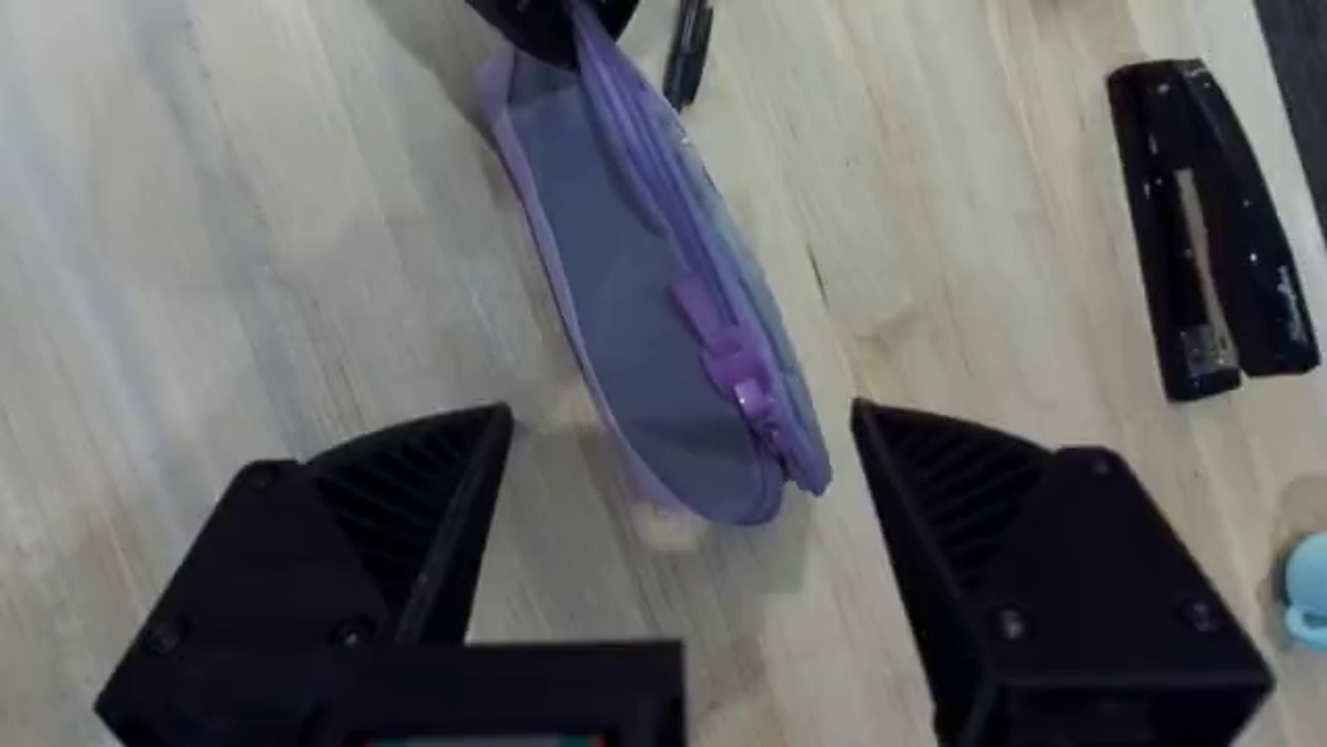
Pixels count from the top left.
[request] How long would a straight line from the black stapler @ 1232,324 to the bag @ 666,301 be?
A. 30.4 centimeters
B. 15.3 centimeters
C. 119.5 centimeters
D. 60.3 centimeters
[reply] A. 30.4 centimeters
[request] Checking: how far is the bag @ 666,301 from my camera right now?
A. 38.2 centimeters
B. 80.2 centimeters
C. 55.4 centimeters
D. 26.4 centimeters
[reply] D. 26.4 centimeters
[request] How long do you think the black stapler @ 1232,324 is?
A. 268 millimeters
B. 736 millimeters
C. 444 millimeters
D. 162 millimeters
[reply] D. 162 millimeters
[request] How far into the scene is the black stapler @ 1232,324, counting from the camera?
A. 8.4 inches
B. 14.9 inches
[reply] B. 14.9 inches
